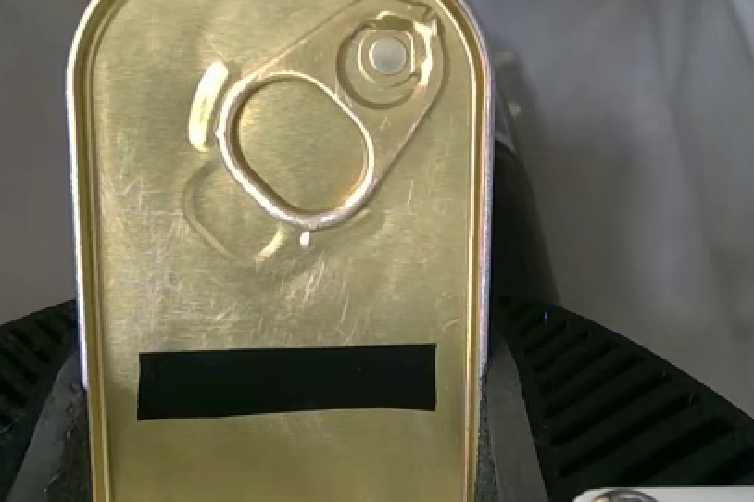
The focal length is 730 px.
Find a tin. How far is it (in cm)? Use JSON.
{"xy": [278, 102], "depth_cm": 9.3}
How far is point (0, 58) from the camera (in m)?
0.31
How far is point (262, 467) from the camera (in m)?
0.10
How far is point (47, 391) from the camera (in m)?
0.09
